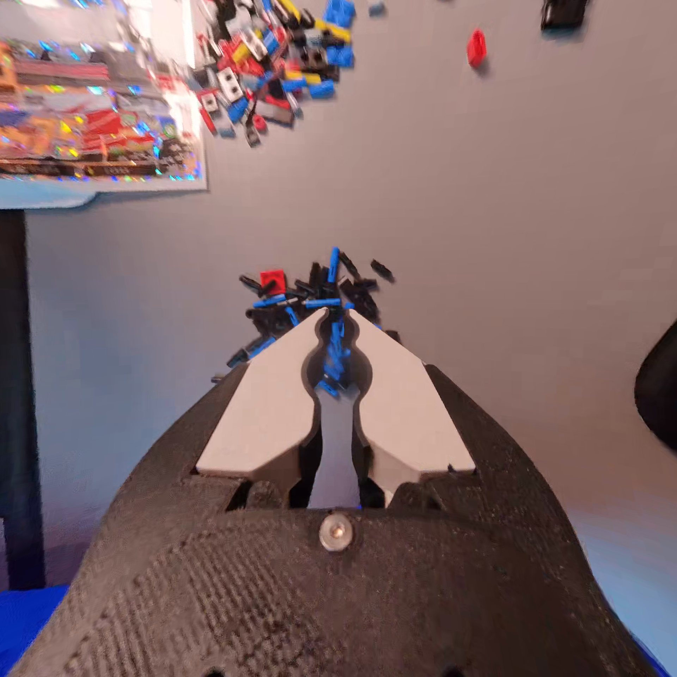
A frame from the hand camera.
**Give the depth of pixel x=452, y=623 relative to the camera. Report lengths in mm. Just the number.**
41

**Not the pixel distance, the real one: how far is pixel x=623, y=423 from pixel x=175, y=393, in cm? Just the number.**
33.2

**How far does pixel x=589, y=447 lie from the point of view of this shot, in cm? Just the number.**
20.9

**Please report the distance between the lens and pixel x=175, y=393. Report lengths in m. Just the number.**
0.217

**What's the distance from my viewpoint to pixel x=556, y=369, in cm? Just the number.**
20.3

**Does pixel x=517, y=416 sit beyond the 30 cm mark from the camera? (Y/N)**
N

